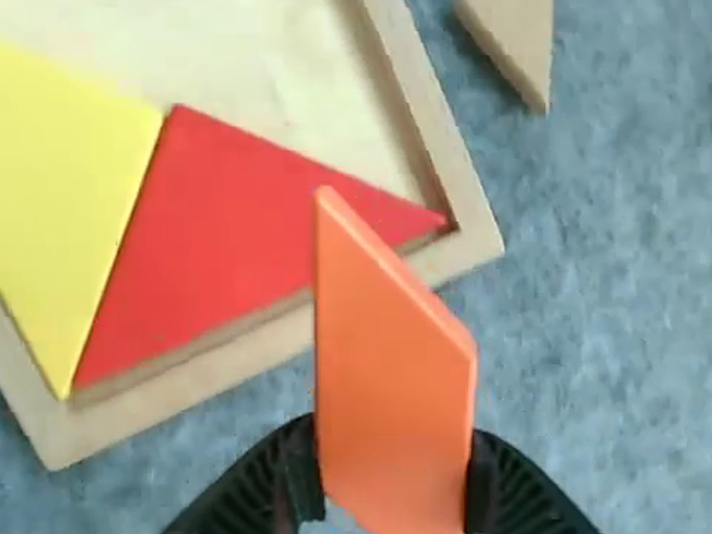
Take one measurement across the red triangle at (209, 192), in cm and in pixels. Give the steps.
Physical size ≈ 4.8 cm
Edge pixels: (172, 110), (261, 306)
Size in pixels = √((261 − 172)² + (306 − 110)²) = 215 px
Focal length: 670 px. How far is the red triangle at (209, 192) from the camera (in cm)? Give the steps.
Depth = focal length × physical size / size in pixels = 670 × 4.8 / 215 = 15.0 cm
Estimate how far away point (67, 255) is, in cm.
14.9
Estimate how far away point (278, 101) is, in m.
0.163
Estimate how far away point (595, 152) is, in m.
0.184
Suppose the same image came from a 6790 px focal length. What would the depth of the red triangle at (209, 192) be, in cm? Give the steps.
Depth = focal length × physical size / size in pixels = 6790 × 4.8 / 215 = 151.6 cm
